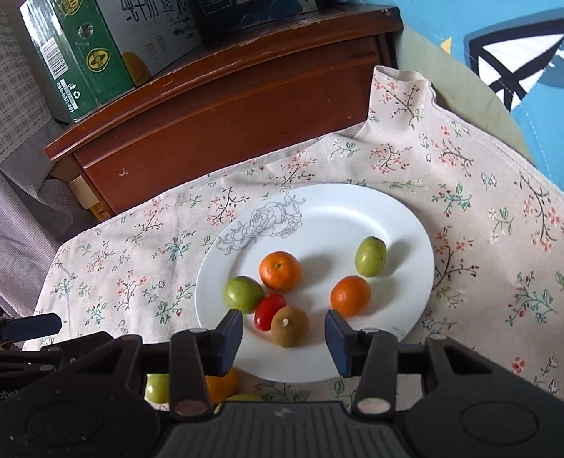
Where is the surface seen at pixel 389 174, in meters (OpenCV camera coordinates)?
(0.118, -0.061, 0.324)

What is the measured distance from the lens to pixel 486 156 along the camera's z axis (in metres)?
0.20

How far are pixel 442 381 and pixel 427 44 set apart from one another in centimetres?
29.8

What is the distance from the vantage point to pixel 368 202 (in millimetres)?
287

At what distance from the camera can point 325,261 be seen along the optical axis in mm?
262

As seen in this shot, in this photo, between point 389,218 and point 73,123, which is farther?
point 73,123

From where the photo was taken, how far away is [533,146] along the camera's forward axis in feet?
0.47

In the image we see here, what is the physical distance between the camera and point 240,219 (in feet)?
1.05

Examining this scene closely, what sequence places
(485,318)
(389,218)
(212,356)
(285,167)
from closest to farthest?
(212,356), (485,318), (389,218), (285,167)

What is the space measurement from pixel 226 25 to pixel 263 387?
0.58 m

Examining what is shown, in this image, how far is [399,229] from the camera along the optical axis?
0.25 m

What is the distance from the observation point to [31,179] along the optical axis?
0.46 m

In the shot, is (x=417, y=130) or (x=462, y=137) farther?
(x=417, y=130)

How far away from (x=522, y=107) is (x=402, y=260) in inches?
5.88

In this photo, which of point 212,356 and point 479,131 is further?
point 479,131

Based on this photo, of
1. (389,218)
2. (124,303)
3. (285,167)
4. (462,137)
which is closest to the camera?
(462,137)

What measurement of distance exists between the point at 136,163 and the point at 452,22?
1.307 ft

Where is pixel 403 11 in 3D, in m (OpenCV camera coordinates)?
(0.129, -0.236, 0.254)

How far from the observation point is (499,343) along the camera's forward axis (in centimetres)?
16.4

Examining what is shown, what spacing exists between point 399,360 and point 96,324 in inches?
13.03

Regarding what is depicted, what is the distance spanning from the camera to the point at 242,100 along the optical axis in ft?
1.14

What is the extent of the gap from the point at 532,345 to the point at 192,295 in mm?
293

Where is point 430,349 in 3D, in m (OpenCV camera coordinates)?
(0.042, 0.034, 0.076)
